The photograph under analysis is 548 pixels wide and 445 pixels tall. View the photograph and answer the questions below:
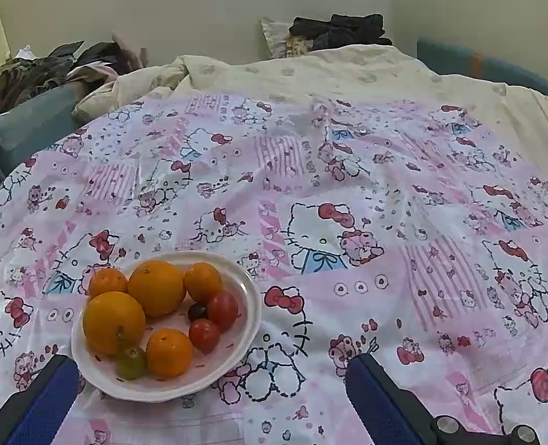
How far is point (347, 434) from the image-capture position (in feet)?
0.683

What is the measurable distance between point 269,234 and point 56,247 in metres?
0.314

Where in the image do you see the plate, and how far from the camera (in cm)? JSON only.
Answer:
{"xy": [243, 336], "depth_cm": 28.0}

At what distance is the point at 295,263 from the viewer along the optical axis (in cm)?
36.7

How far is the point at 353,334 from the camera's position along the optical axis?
0.930 feet

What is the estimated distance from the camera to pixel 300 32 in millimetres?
1371

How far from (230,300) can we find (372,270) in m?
0.156

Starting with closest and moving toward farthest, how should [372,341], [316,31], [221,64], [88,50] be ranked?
[372,341] → [221,64] → [88,50] → [316,31]

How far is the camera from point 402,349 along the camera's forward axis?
0.914 ft

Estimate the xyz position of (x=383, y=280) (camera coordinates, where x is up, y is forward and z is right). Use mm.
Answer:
(-58, 328, 117)

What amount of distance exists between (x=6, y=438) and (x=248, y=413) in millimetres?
212

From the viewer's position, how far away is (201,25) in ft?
4.411

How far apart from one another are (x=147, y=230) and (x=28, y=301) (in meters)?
0.189

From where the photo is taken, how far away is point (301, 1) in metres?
1.380

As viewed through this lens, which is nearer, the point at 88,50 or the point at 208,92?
the point at 208,92

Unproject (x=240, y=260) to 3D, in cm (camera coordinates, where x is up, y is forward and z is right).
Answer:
(-4.5, 38.1, -3.9)

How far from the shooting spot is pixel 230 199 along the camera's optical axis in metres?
0.462

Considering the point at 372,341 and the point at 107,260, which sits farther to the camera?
the point at 107,260
